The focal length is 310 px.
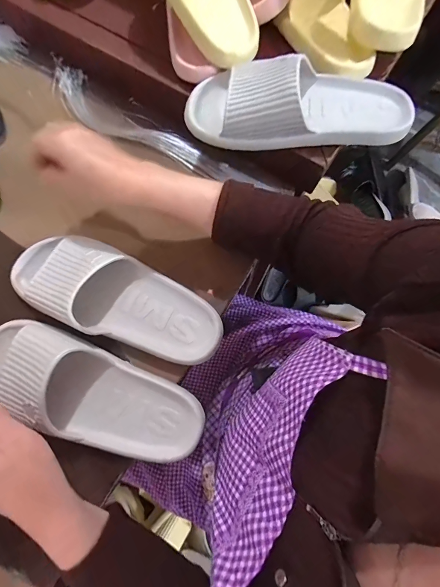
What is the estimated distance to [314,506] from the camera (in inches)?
8.13

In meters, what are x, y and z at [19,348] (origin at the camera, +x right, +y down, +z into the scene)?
(-0.225, 0.062, 0.342)

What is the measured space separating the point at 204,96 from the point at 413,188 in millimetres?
1229

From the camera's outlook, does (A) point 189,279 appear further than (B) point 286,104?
Yes

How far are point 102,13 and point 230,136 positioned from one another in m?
0.296

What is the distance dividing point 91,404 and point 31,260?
0.673 ft

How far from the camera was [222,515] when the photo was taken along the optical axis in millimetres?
269

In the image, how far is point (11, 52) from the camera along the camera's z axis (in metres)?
0.505

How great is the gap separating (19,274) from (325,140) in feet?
1.392

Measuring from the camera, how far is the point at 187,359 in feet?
1.200

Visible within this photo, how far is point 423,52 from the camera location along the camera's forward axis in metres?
1.323

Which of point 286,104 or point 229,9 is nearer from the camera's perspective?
point 286,104

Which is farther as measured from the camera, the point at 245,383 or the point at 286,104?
the point at 245,383

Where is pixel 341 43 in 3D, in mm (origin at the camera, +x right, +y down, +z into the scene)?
(165, -340, 415)

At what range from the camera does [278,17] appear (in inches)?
16.56

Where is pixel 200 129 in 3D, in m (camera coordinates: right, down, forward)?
(-0.024, -0.202, 0.376)

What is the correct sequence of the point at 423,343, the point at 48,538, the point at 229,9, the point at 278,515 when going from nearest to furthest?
1. the point at 423,343
2. the point at 278,515
3. the point at 48,538
4. the point at 229,9

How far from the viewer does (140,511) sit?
0.842 m

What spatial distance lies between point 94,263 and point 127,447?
0.696 ft

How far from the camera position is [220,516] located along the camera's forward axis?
0.270 metres

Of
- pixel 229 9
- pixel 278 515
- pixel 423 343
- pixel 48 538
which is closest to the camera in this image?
pixel 423 343

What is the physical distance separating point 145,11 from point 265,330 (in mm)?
529

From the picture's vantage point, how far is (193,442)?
34.1 centimetres
